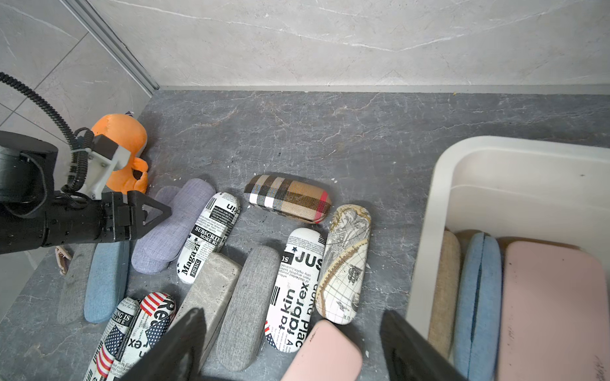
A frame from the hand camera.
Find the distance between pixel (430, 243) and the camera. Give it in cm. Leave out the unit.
16.7
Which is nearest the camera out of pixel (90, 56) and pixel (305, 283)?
pixel (305, 283)
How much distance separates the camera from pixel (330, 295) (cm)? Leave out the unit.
29.0
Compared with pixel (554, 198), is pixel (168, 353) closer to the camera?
Yes
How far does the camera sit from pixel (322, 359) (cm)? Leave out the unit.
26.9
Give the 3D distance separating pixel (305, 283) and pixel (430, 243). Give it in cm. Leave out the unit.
18.9
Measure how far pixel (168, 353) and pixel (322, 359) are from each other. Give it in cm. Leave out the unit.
25.7
